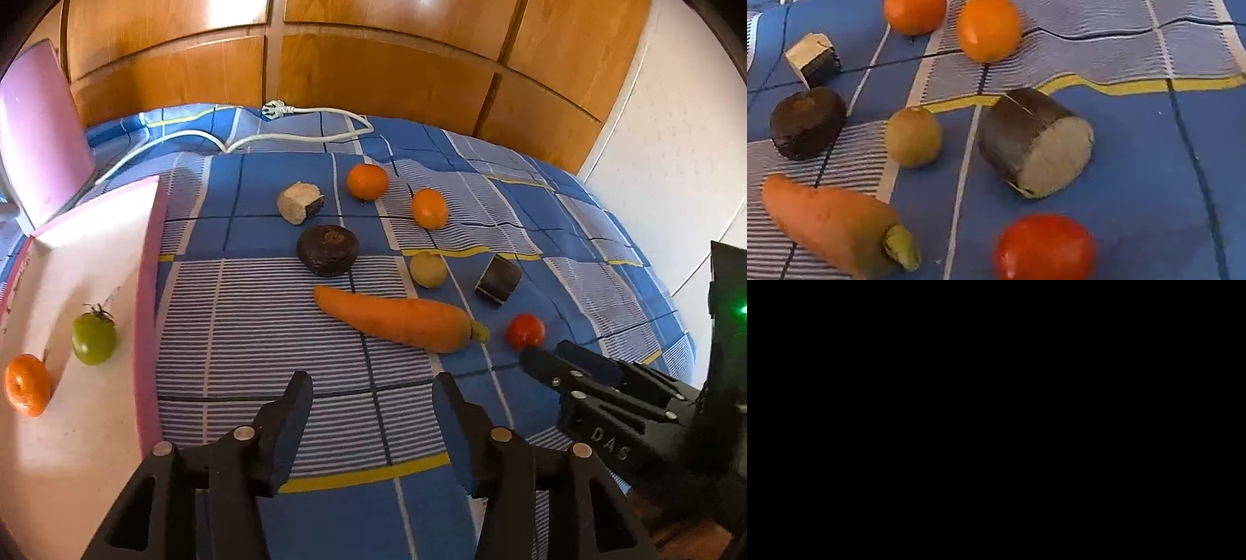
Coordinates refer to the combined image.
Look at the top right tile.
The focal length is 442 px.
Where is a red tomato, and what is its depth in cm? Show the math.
Position in the image: (1046, 257)
Edges: (992, 258), (1095, 258)
Size in the image = 1095 - 992 = 103 px
Real size ≈ 3.2 cm
Distance = focal length * real size / size in the image = 442 * 3.2 / 103 = 13.7 cm
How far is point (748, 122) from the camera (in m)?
0.233
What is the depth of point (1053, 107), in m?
0.155
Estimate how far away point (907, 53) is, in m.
0.246
